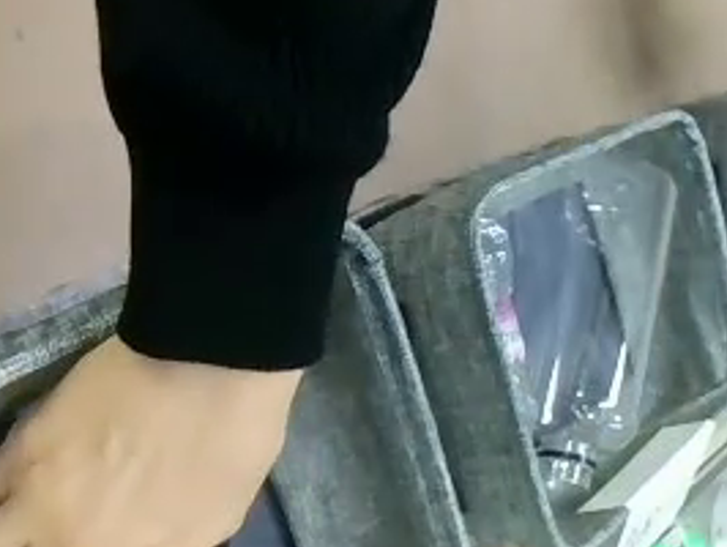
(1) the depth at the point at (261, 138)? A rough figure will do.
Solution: 0.27 m
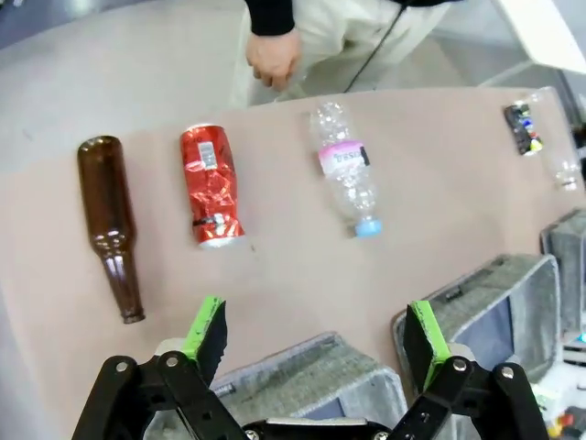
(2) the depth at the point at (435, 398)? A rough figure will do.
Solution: 0.08 m
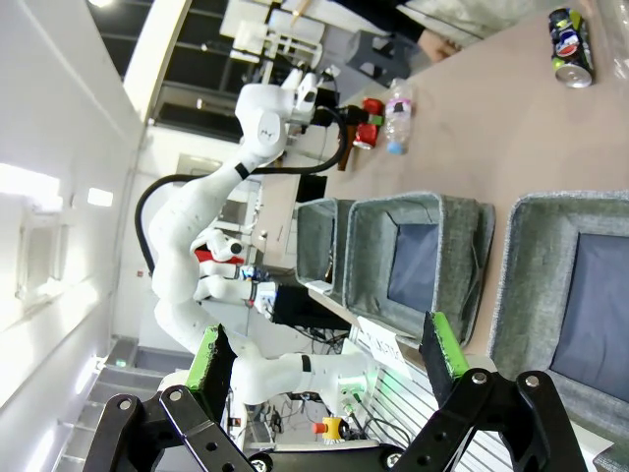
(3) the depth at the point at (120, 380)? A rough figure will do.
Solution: 4.09 m
